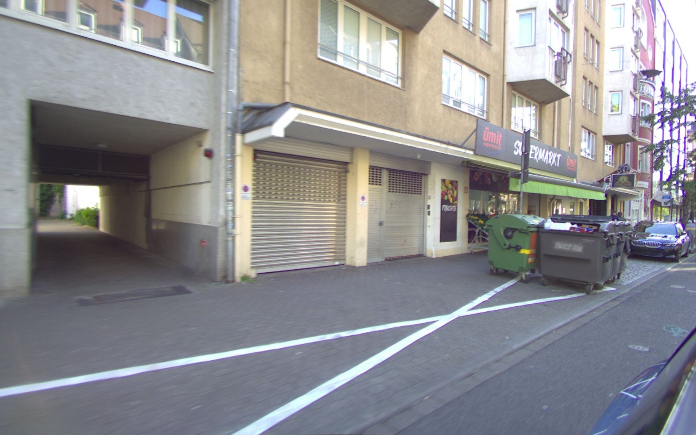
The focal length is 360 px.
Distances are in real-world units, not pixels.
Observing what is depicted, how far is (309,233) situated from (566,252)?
5.63m

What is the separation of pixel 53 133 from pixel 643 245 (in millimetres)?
18880

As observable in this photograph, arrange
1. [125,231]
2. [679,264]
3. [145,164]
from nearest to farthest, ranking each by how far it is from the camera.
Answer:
[145,164] → [679,264] → [125,231]

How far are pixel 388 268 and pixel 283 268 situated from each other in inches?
100

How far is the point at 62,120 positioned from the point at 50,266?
10.5ft

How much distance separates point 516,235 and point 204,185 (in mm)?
6903

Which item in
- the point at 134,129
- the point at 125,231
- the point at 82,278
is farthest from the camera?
the point at 125,231

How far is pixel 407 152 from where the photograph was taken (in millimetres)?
10204

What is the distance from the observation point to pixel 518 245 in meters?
8.05

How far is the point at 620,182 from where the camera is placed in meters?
19.6

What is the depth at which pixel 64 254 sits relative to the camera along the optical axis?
9.93 metres

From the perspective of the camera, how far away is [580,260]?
7.35 meters

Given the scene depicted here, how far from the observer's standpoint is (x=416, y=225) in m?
11.5

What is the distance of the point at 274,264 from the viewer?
8195 mm

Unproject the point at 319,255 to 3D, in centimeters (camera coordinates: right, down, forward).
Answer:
(-60, 100, 896)

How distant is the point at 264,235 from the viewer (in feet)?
26.3

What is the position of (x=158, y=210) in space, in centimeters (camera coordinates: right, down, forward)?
(-543, -9, 1055)

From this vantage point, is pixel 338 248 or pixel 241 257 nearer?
pixel 241 257

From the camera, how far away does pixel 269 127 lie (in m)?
6.39

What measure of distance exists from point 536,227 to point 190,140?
26.0ft

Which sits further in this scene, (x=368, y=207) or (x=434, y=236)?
(x=434, y=236)

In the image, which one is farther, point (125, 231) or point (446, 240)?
point (125, 231)

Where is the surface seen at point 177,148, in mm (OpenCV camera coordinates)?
(-4096, -1549, 8907)
